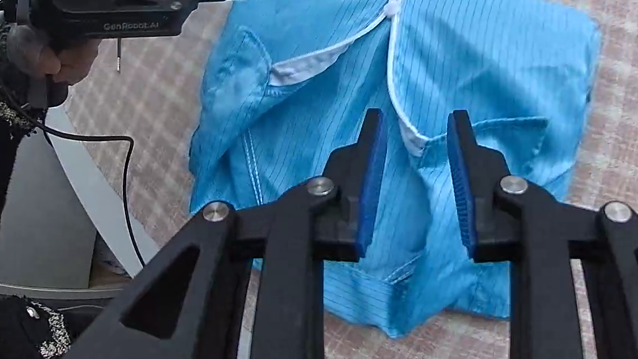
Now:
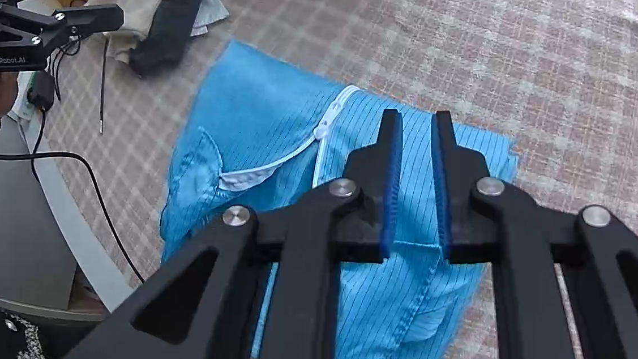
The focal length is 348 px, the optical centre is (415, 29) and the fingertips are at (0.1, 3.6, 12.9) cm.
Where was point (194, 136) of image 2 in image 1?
[234, 37]
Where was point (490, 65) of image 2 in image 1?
out of view
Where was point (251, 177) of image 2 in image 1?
[311, 64]
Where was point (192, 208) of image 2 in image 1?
[235, 117]
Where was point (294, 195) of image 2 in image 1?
[362, 84]
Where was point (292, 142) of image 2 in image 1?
[359, 23]
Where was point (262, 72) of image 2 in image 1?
out of view
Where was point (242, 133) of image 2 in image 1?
[293, 25]
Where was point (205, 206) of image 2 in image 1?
[251, 111]
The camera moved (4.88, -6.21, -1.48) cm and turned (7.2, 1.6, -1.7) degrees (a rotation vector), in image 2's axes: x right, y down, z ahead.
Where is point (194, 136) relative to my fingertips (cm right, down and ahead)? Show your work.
Same point in image 1: (234, 37)
Lens distortion: too large to triangulate
Estimated depth ≈ 25.5 cm
Right of the camera ≈ -19.9 cm
Down from the camera ≈ 9.6 cm
From the fingertips = (right, down, depth) − fingertips = (-19.9, 9.6, 25.5) − (0.1, 3.6, 12.9) = (-20.0, 6.0, 12.6) cm
Between the fingers? no
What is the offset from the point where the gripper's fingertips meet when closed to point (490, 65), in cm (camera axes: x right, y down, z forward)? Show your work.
Same point in image 1: out of view, so can't triangulate
Estimated depth ≈ 32.1 cm
Right of the camera = (x − centre x) × depth / focal length = (490 − 415) × 32.1 / 348 = 6.9 cm
Down from the camera = (y − centre y) × depth / focal length = (65 − 29) × 32.1 / 348 = 3.3 cm
From the fingertips = (right, down, depth) − fingertips = (6.9, 3.3, 32.1) − (0.1, 3.6, 12.9) = (6.8, -0.3, 19.2) cm
Between the fingers? no
